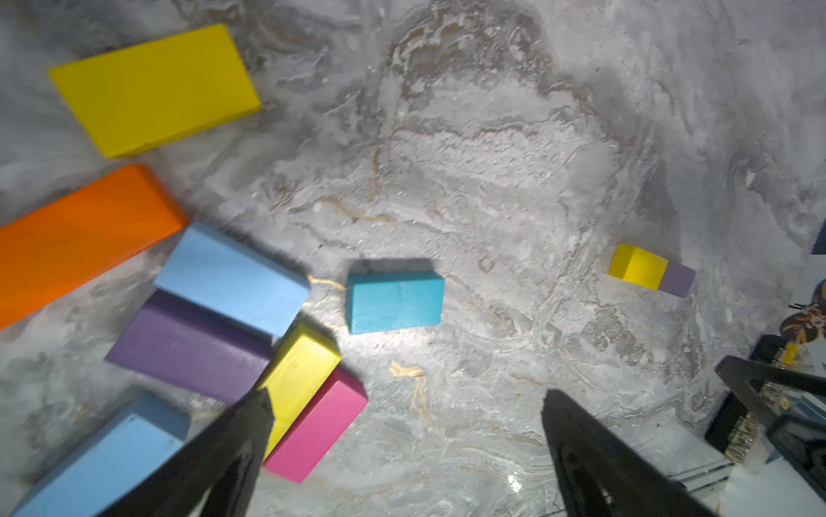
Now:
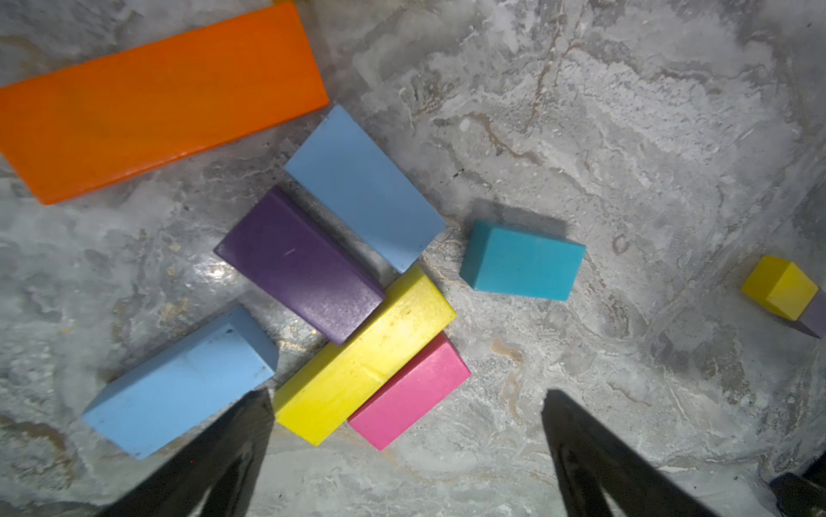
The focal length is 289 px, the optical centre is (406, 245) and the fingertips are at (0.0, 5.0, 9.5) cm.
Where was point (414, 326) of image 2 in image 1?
[305, 374]
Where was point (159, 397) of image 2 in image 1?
[82, 483]
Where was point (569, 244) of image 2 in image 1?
[428, 280]
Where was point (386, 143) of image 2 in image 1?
[250, 236]
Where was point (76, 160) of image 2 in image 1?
out of view
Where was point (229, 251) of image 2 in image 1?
[119, 354]
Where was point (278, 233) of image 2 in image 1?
[161, 331]
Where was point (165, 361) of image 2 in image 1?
[82, 454]
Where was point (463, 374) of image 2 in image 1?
[361, 401]
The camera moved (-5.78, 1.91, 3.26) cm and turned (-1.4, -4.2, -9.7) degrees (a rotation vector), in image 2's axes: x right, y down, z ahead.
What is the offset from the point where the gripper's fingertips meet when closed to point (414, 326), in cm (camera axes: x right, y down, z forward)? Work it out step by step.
Same point in image 1: (305, 374)
Lens distortion: small
Corrected for the turn = (305, 374) rotated by (1.4, 4.2, 9.7) degrees = (310, 346)
Parallax in x = 310 − 414 = -104 px
Pixels from centre = 310 − 406 = -96 px
Depth = (focal length × move right − pixels from centre × move ahead) ÷ parallax = (289 × (-5.78) − (-96) × 3.26) ÷ (-104) = (-1670.42 − (-312.96)) ÷ (-104) = -1357.46 ÷ (-104) = 13.1 cm
Right of the camera ≈ 0.4 cm
Down from the camera ≈ 3.4 cm
From the fingertips = (right, down, depth) − fingertips = (0.4, 3.4, 13.1) − (0.0, 5.0, 9.5) = (0.4, -1.6, 3.6) cm
Between the fingers? no
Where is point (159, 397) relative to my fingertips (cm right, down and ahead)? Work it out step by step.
Same point in image 1: (82, 483)
Lens distortion: small
Corrected for the turn = (82, 483) rotated by (1.4, 4.2, 9.7) degrees = (100, 403)
Parallax in x = 100 − 159 = -59 px
Pixels from centre = 100 − 406 = -306 px
Depth = (focal length × move right − pixels from centre × move ahead) ÷ parallax = (289 × (-5.78) − (-306) × 3.26) ÷ (-59) = (-1670.42 − (-997.56)) ÷ (-59) = -672.86 ÷ (-59) = 11.4 cm
Right of the camera ≈ -9.8 cm
Down from the camera ≈ 5.6 cm
From the fingertips = (right, down, depth) − fingertips = (-9.8, 5.6, 11.4) − (0.0, 5.0, 9.5) = (-9.8, 0.6, 1.9) cm
Between the fingers? no
